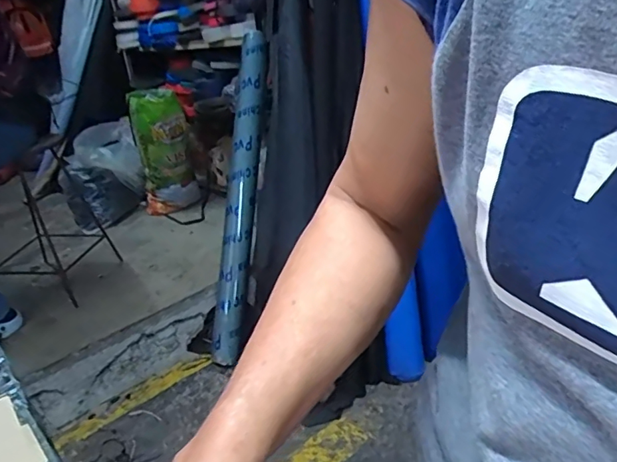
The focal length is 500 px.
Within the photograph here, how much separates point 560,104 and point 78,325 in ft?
6.166

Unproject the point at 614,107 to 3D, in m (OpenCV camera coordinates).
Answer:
(0.102, -0.041, 0.171)

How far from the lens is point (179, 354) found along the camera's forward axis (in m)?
1.982

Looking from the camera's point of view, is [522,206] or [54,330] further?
[54,330]

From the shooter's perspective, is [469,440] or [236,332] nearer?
[469,440]

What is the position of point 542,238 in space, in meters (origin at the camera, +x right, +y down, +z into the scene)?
(0.093, 0.003, 0.203)

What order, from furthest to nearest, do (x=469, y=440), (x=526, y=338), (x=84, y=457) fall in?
(x=84, y=457), (x=469, y=440), (x=526, y=338)

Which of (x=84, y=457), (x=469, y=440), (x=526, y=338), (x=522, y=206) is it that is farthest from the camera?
(x=84, y=457)

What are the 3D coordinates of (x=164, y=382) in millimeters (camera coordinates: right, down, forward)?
(-545, 574, 1857)

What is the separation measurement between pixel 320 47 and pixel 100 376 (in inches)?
55.57

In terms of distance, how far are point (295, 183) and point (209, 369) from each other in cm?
76.6

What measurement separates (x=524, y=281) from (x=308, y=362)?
5.97 inches

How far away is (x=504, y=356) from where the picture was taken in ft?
0.857

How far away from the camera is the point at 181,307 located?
1846 mm

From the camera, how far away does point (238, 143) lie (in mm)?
1891

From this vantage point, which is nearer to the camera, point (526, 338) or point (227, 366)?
point (526, 338)

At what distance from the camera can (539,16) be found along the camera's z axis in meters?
0.178

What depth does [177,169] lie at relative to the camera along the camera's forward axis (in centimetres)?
273.3

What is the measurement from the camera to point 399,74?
28.4cm

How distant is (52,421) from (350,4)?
180.6 centimetres

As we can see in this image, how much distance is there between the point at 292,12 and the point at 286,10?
2.3 cm

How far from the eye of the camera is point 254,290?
6.306ft

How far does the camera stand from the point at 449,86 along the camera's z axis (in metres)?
0.226
